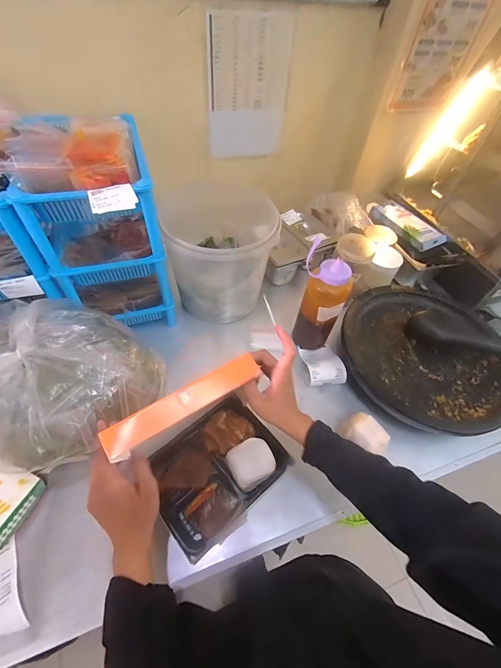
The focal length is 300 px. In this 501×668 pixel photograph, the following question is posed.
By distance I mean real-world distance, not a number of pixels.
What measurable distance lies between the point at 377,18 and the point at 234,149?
0.45m

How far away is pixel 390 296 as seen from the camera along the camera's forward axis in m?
0.75

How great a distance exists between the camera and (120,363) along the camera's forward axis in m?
0.48

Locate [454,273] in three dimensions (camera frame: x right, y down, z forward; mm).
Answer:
(566, -168, 835)

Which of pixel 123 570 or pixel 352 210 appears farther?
pixel 352 210

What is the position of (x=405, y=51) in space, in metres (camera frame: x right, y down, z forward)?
(0.379, -0.693, 0.738)

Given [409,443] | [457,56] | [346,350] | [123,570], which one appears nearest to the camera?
[123,570]

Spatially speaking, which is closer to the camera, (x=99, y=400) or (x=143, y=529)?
(x=143, y=529)

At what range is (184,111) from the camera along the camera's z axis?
30.26 inches

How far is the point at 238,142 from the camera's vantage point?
840mm

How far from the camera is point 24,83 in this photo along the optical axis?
712 mm

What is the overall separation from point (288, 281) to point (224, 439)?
453mm

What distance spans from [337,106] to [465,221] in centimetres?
47.9

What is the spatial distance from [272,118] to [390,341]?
26.92 inches

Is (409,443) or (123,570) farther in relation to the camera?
(409,443)

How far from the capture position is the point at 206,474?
50.7cm

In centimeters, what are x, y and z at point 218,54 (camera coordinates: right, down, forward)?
(-7.4, -64.2, 69.1)

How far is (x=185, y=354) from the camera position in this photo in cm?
69.8

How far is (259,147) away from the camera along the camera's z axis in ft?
2.86

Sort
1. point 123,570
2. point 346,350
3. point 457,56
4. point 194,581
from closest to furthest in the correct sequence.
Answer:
point 123,570, point 194,581, point 346,350, point 457,56

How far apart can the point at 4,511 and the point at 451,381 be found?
2.716 ft

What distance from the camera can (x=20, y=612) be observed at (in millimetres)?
402

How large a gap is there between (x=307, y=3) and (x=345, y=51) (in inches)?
5.75
